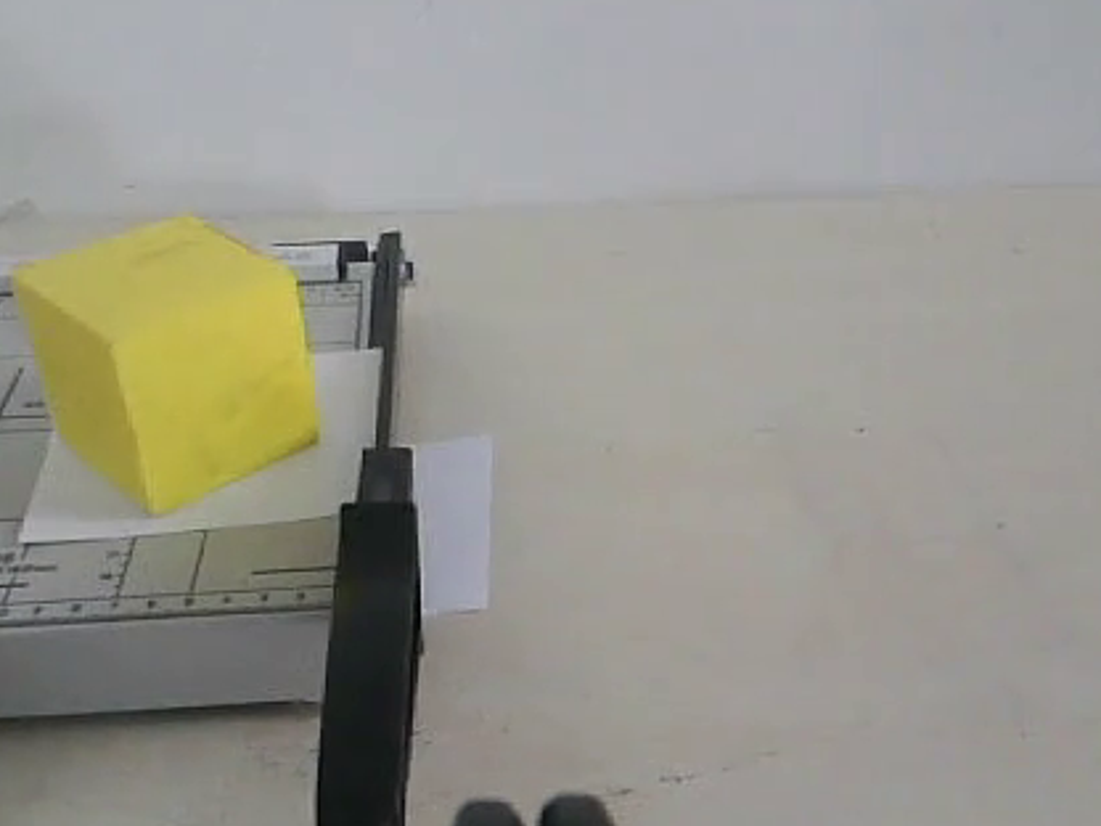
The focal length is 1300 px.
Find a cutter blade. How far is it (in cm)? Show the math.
Position in the image: (374, 636)
Endpoints: (340, 543), (419, 551)
Apparent span = √((419 - 340)² + (551 - 543)²) = 79 px
True span ≈ 1.9 cm
Distance = focal length · true span / apparent span = 1300 · 1.9 / 79 = 31.3 cm
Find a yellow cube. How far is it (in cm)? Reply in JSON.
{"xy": [173, 358], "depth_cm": 36.5}
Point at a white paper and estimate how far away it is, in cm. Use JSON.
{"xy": [451, 522], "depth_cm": 44.4}
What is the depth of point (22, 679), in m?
0.36
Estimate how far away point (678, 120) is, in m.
0.63
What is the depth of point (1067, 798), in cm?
34.2
